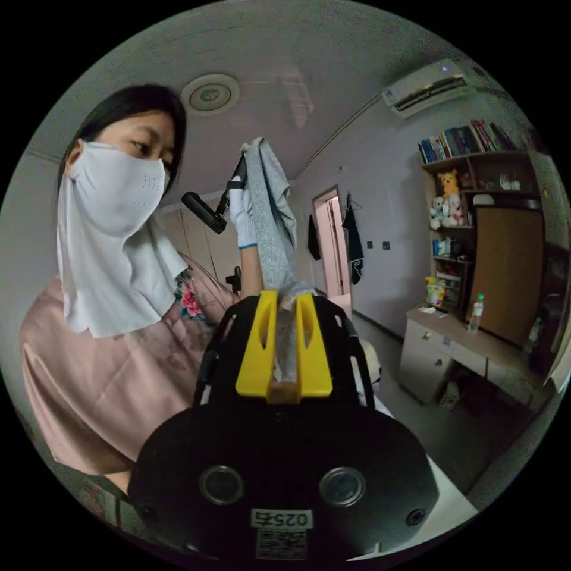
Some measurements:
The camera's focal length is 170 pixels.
distance from camera to the surface at [199, 170]? Report lengths in metres. Tell me briefly. -> The surface at [199, 170] lies at roughly 1.7 m from the camera.
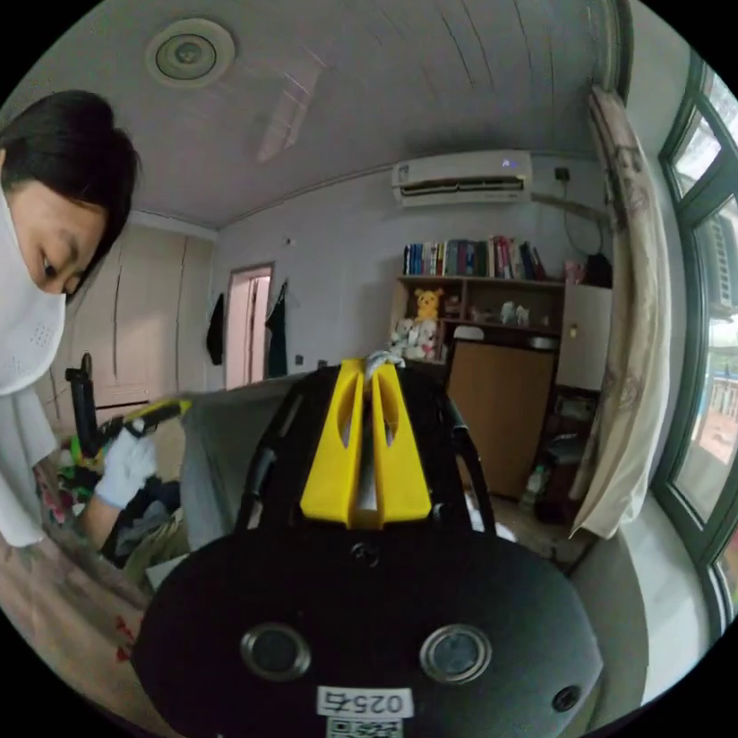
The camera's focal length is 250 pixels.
distance from camera to the surface at [377, 259]? Report lengths in metres. Tell me briefly. -> The surface at [377, 259] lies at roughly 1.5 m from the camera.
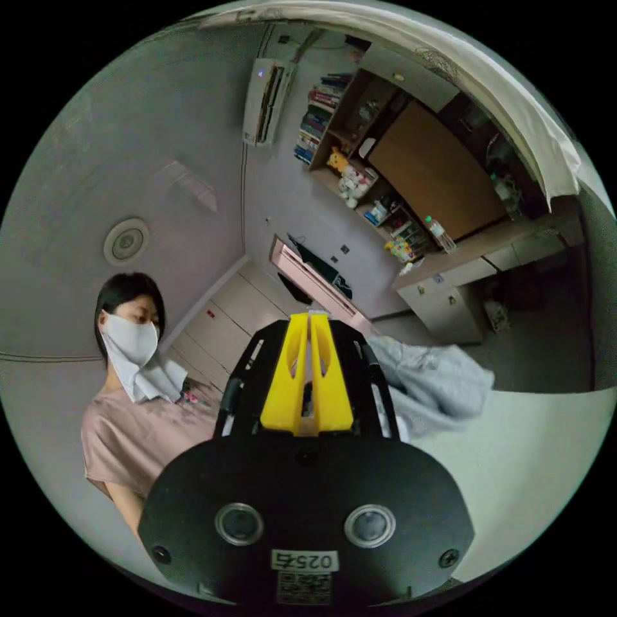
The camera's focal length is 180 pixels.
distance from camera to the surface at [348, 279]? Report lengths in metres. Tell me briefly. -> The surface at [348, 279] lies at roughly 2.1 m from the camera.
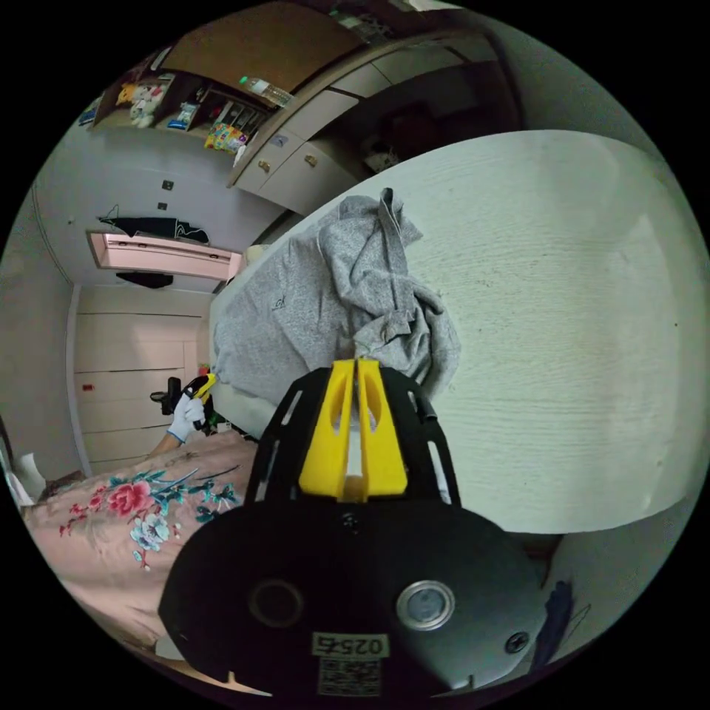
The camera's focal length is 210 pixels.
distance from camera to the surface at [266, 406]? Report lengths in metres. Tell me briefly. -> The surface at [266, 406] lies at roughly 0.4 m from the camera.
